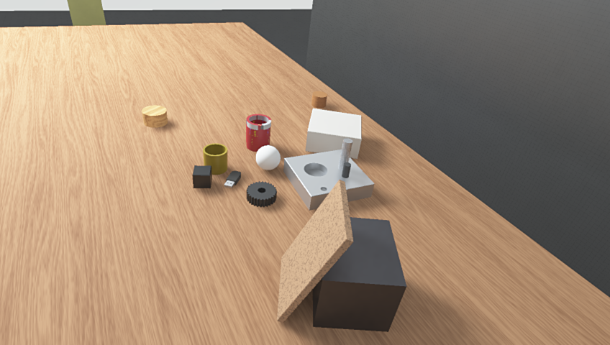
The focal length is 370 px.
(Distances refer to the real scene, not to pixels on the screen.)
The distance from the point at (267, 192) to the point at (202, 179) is 9.9 centimeters.
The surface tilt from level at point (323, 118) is 0°.
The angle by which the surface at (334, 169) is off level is 1°.
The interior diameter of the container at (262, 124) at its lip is 3.4 centimeters.
